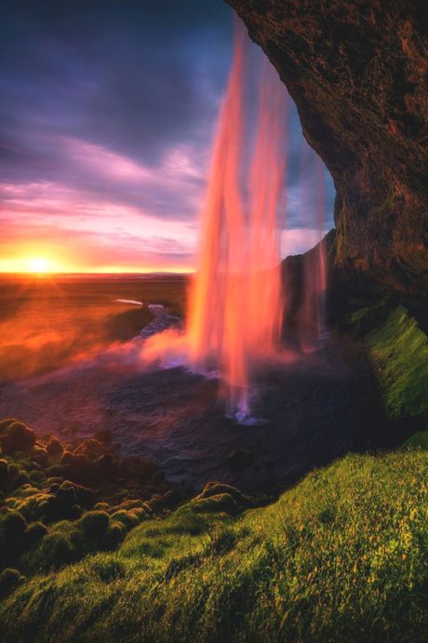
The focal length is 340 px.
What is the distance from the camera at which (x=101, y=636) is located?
4723mm

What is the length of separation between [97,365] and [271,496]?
17.5 metres

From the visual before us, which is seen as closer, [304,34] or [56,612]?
[56,612]

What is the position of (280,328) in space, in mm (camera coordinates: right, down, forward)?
(6984, 709, 35365)

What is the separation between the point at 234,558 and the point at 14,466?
8784 millimetres

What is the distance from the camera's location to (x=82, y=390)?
20220mm

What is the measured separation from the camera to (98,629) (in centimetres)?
486

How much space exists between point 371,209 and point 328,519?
25075 mm

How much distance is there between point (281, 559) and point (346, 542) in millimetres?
1137

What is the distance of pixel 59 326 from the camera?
37.7 m

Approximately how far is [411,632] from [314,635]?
1121 mm

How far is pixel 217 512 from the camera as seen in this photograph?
9.30m

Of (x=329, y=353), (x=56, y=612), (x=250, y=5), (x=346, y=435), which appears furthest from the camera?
(x=329, y=353)

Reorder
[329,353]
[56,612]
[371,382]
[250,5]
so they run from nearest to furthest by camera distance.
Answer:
[56,612] → [250,5] → [371,382] → [329,353]

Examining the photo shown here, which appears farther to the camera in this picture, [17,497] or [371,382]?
[371,382]

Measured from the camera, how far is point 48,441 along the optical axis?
13975 millimetres

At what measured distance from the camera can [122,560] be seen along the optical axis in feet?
22.4

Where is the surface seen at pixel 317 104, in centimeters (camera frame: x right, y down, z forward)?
(629, -1314, 2041)

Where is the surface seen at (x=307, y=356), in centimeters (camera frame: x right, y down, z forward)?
(726, 277, 2617)

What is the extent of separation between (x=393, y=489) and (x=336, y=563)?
9.61 ft

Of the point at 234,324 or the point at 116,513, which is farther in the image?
the point at 234,324

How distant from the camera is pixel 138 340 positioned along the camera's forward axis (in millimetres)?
33139

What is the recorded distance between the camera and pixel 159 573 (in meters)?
5.92
